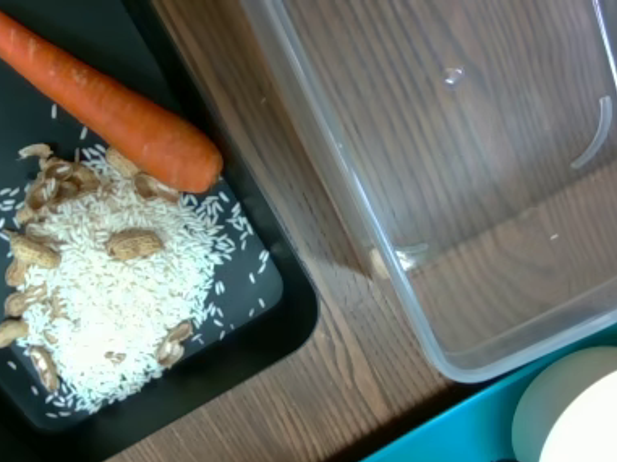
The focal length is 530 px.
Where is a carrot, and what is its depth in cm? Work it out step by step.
Location: (172, 151)
Opposite edges: (74, 115), (101, 73)
Span in pixels = sqrt((101 - 74)^2 + (115 - 73)^2) = 50 px
True span ≈ 2.2 cm
Distance from the camera = focal length * true span / span in pixels = 530 * 2.2 / 50 = 23.3 cm
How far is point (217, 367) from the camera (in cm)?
29.0
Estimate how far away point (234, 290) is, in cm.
28.9
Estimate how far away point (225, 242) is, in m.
0.28
